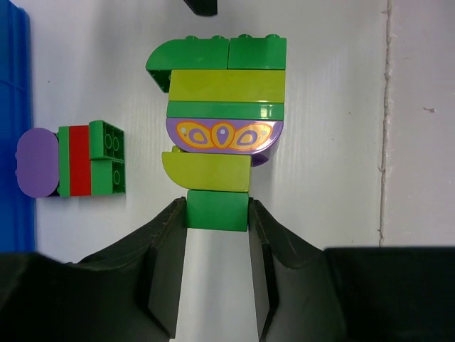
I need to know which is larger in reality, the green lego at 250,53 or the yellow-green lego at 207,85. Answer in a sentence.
When the green lego at 250,53 is compared to the yellow-green lego at 207,85, the one with the greater longest dimension is the yellow-green lego.
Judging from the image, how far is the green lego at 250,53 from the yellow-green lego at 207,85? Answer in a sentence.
distance from the green lego at 250,53 to the yellow-green lego at 207,85 is roughly 0.030 metres
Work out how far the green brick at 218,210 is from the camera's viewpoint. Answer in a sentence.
In this image, the depth of the green brick at 218,210 is roughly 0.138 metres.
